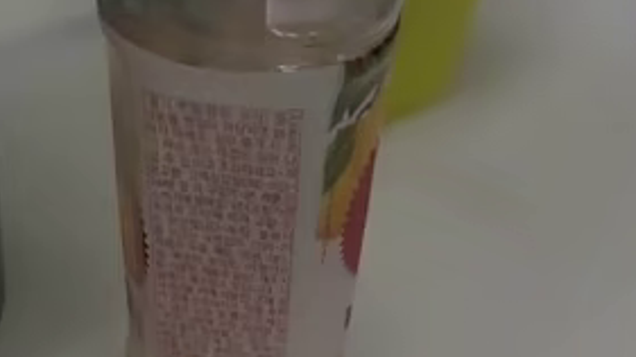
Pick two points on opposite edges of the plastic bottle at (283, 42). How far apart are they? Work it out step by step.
Physical span: about 6.1 cm
Opposite edges: (107, 42), (397, 42)
Apparent span = 397 - 107 = 290 px
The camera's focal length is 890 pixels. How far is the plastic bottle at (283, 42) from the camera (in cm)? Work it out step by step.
Distance from the camera = focal length * physical span / apparent span = 890 * 6.1 / 290 = 18.7 cm
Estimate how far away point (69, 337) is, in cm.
30.1
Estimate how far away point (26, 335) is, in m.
0.299
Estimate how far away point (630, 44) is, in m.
0.492
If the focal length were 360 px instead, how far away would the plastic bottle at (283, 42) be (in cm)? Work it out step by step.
Distance from the camera = focal length * physical span / apparent span = 360 * 6.1 / 290 = 7.6 cm
